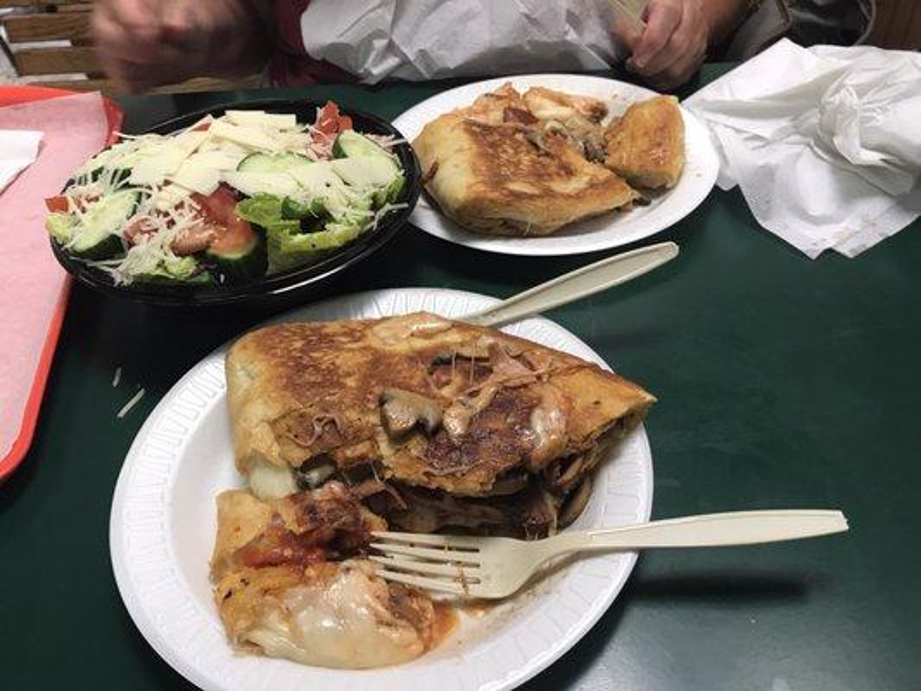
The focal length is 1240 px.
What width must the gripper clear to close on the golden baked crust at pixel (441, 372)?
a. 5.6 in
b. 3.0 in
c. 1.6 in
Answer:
b
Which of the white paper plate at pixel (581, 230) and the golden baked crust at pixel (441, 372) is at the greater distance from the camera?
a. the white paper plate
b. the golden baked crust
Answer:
a
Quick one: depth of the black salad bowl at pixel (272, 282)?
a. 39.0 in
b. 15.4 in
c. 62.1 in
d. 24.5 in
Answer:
d
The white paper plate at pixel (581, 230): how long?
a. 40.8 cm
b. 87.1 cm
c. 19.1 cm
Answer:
c
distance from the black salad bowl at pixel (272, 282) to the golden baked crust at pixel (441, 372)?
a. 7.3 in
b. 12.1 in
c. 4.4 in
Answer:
c
